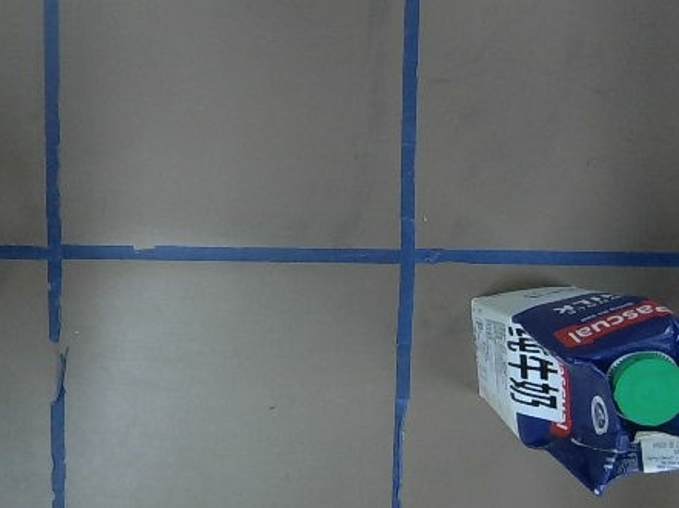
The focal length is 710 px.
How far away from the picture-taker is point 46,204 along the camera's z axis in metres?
0.50

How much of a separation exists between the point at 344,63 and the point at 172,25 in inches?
4.66

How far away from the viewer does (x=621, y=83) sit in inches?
19.49

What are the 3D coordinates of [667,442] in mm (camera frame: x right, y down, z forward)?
(145, 84, 311)

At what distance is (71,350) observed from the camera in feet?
1.65

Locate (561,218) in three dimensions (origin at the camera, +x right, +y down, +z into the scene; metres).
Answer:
(0.155, -0.025, 0.500)

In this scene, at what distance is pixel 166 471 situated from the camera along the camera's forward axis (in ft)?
1.67

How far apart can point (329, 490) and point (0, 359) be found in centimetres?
25.1

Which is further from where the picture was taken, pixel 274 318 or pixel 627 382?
pixel 274 318

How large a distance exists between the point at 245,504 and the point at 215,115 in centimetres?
27.7

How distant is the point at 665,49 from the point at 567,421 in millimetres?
284

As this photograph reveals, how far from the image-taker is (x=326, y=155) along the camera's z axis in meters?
0.50

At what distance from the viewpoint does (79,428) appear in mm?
506

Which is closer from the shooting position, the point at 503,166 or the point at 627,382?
the point at 627,382

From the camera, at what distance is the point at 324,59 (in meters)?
0.49

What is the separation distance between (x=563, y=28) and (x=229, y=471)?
38.7 centimetres

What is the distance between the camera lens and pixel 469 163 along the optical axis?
1.632 feet

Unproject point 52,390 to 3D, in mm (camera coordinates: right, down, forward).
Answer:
(-204, 97, 504)

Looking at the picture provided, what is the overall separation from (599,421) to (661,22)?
1.006ft

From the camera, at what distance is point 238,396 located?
1.658 ft
